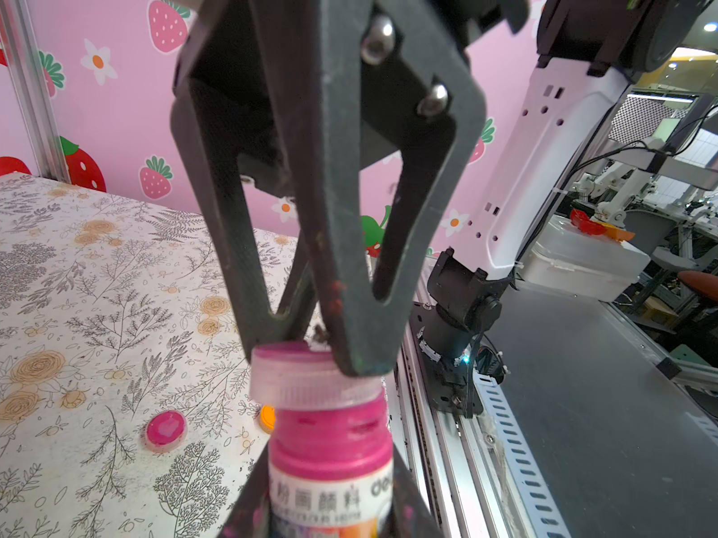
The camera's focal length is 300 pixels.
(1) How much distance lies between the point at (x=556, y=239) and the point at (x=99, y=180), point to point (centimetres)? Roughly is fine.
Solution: about 98 cm
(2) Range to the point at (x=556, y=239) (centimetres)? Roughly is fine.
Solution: about 68 cm
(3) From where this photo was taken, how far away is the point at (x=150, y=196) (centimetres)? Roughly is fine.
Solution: about 62 cm
